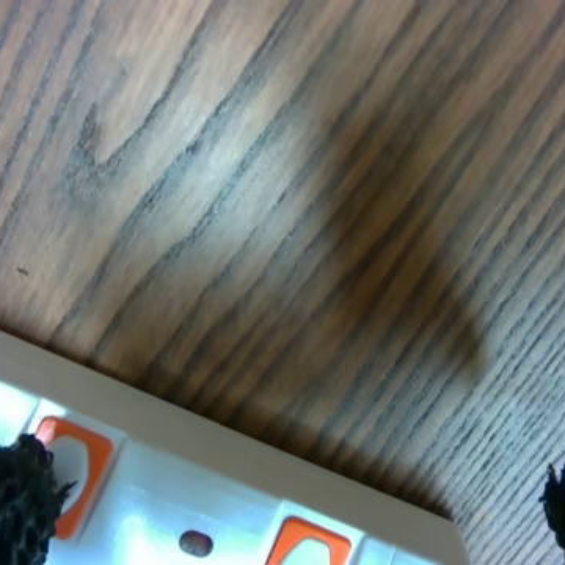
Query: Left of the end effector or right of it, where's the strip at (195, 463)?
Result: Pretty sure it's left.
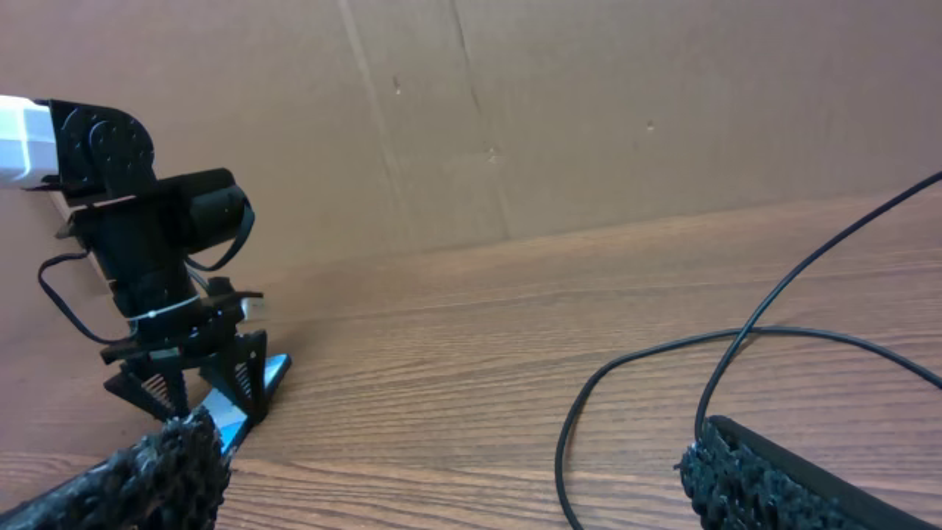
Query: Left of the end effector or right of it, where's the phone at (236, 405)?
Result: Pretty sure it's left.
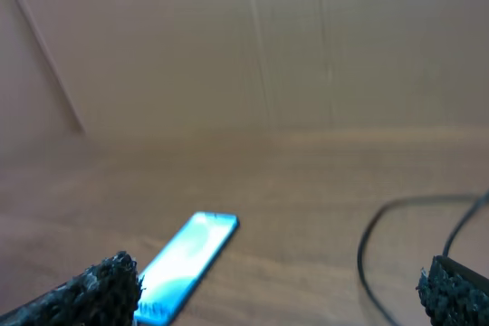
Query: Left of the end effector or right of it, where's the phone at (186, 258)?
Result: Pretty sure it's left.
